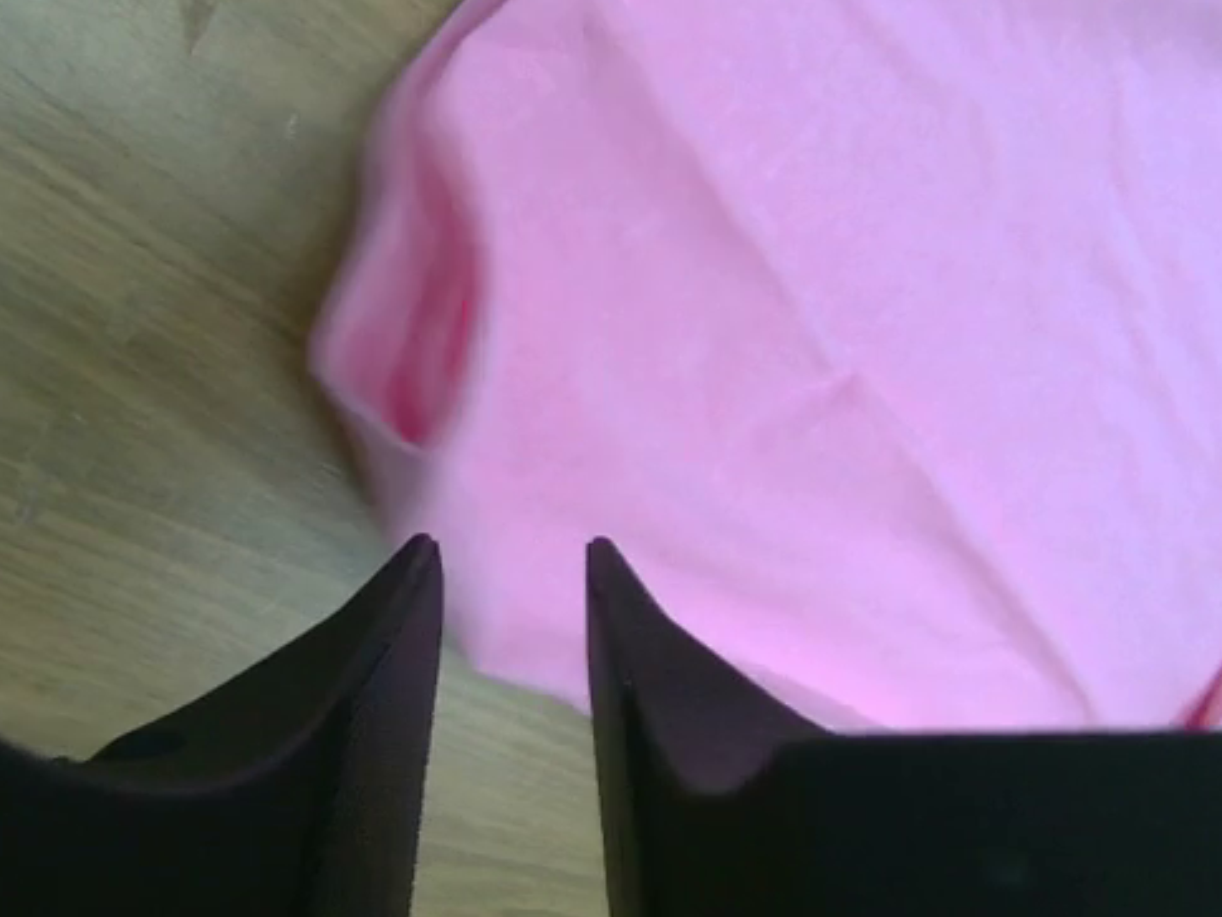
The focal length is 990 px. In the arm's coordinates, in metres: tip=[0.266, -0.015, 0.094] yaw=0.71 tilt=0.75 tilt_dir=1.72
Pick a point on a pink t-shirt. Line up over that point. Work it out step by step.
Pink t-shirt: pixel (854, 233)
Spot straight below the gripper: (359, 435)
Gap right in the image ≈ 0.135 m
Gap up in the image ≈ 0.041 m
Image right, in the arm's axes = (cos(yaw), sin(yaw)) = (cos(0.71), sin(0.71)) = (0.758, 0.652)
Image up, in the arm's axes = (-sin(yaw), cos(yaw)) = (-0.652, 0.758)
Move = gap right · image right + gap up · image up = 0.135 · (0.758, 0.652) + 0.041 · (-0.652, 0.758) = (0.076, 0.119) m
Target = tip + move = (0.266, -0.015) + (0.076, 0.119) = (0.342, 0.104) m
Distance to move = √(0.076² + 0.119²) = 0.141 m
Lined up to begin with (within 0.02 m)? 0.141 ≥ 0.02, so no
